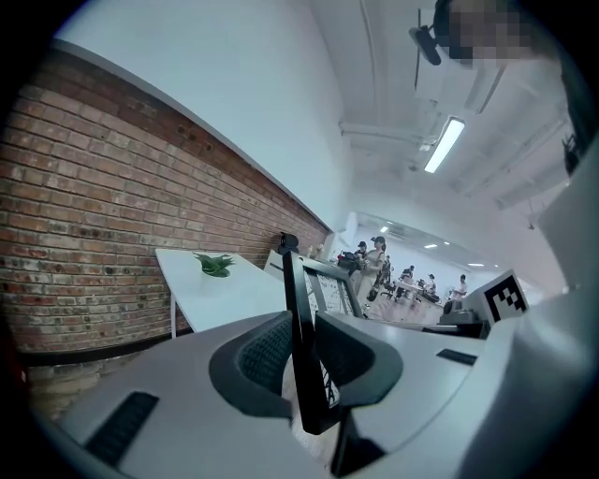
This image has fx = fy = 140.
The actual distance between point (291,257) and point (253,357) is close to 0.09 meters.
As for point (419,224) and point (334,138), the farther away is point (419,224).
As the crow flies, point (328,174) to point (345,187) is 1.19 meters.
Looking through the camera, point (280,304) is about 0.62 meters away.
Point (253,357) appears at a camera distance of 0.06 meters.
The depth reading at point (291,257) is 0.13 meters.
